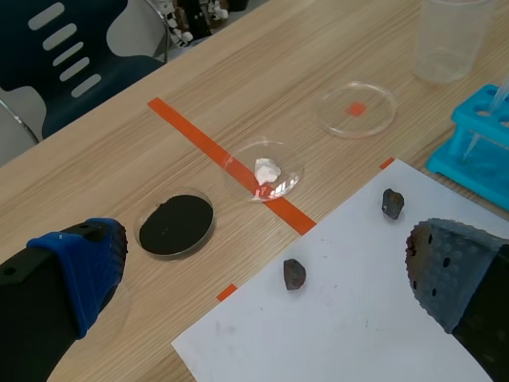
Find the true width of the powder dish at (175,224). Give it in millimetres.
Around 91 millimetres
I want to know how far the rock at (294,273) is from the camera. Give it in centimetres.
Around 33.1 centimetres
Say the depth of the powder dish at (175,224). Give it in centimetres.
Around 40.8 centimetres
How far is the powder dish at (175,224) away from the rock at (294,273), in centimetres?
Around 14.7 centimetres
